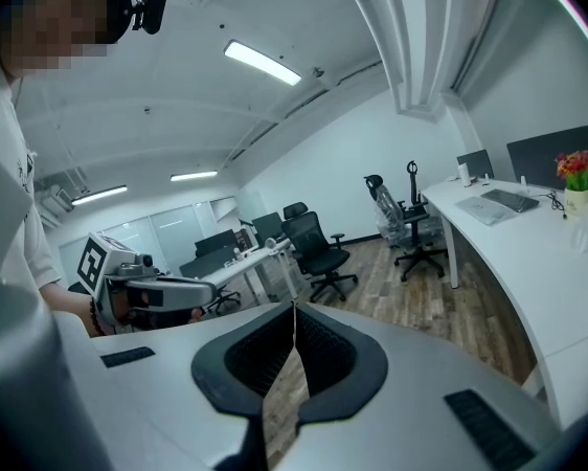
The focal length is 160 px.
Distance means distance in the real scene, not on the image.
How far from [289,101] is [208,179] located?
3105 millimetres

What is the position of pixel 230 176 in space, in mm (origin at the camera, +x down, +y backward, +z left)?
(-1930, -4802, 2090)

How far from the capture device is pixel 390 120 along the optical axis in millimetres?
2043

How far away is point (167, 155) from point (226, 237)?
3.041 meters

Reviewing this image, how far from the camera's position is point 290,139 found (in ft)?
10.901

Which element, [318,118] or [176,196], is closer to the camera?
[318,118]

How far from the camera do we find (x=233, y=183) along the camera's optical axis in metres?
4.872

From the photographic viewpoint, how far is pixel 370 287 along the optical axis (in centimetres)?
164.1

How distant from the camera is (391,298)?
51.77 inches

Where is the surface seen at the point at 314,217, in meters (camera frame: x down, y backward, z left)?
(-0.245, -2.107, -0.275)

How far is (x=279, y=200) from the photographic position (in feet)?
13.314

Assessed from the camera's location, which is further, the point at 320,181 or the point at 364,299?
the point at 320,181

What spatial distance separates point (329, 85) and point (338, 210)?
257.4 cm

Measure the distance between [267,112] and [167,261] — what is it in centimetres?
404.1

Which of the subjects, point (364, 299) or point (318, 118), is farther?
point (318, 118)

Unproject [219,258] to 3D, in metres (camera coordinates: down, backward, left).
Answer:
(0.295, -1.921, 0.957)

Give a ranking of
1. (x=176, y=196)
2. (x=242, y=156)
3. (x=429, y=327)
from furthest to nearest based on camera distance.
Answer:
(x=242, y=156) > (x=176, y=196) > (x=429, y=327)

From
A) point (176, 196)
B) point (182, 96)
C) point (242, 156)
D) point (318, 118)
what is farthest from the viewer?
point (242, 156)

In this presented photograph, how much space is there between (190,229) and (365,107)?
4776 millimetres

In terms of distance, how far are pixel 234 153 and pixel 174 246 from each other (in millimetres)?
3246

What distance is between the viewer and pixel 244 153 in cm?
437.8

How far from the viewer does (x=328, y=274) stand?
1894 millimetres

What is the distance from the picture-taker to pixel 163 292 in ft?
0.459
